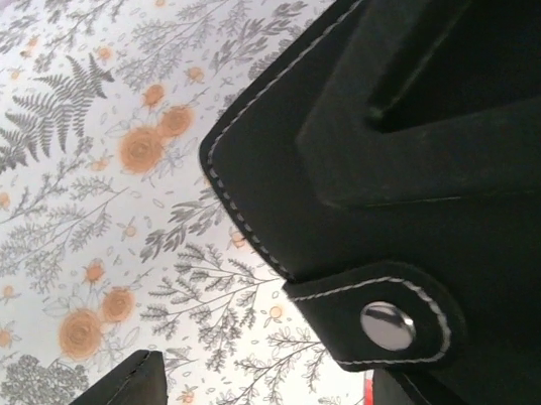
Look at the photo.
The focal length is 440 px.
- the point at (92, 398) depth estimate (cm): 6.7
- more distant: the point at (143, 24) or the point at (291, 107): point at (143, 24)
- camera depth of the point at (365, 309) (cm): 7.6
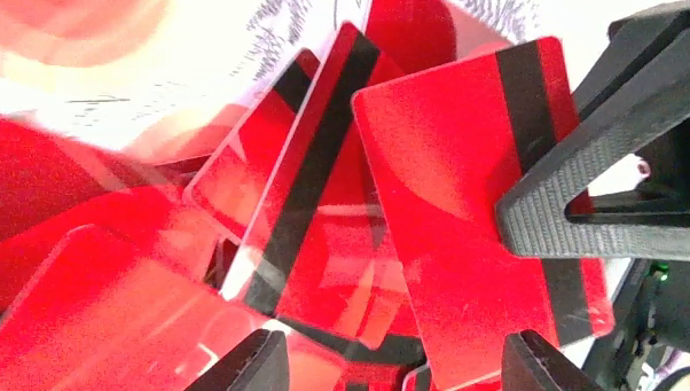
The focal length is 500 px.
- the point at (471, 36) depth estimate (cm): 18.3
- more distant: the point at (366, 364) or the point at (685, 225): point at (366, 364)
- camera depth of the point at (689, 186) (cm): 13.4
